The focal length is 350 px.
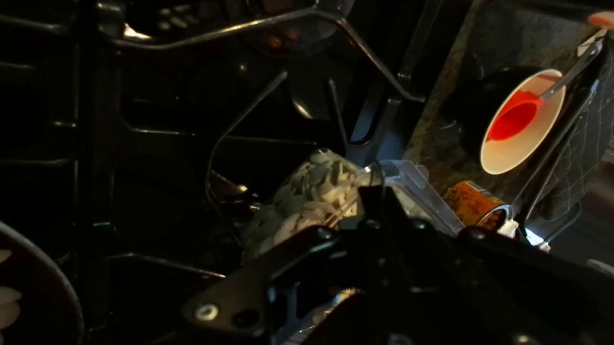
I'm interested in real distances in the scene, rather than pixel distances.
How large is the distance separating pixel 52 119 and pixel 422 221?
19.2cm

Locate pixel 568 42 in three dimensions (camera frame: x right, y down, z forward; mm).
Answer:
(308, -157, 421)

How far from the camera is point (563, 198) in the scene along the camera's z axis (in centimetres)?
60.6

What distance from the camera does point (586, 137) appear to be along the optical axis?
1.737ft

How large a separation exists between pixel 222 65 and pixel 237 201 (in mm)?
106

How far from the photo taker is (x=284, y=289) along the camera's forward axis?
10.0 centimetres

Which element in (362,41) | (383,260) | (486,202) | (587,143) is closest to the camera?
(383,260)

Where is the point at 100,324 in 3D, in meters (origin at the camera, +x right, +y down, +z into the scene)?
(-0.161, 0.115, 0.269)

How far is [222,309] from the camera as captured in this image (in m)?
0.09

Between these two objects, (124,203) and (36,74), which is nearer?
(36,74)

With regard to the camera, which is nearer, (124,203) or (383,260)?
(383,260)

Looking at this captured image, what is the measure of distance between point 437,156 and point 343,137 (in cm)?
21.6

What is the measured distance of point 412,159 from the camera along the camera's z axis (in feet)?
1.31

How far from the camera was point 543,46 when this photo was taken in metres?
0.40

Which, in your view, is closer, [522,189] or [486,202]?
[486,202]

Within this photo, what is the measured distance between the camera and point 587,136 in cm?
52.9

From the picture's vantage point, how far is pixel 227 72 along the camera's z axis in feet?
0.87

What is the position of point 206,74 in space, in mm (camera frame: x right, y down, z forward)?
(-76, -73, 260)

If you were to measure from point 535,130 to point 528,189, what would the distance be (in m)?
0.20

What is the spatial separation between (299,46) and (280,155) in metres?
0.08

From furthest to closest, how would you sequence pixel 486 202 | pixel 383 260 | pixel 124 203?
pixel 486 202, pixel 124 203, pixel 383 260

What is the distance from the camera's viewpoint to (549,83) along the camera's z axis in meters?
0.33

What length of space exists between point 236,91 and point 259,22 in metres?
0.10
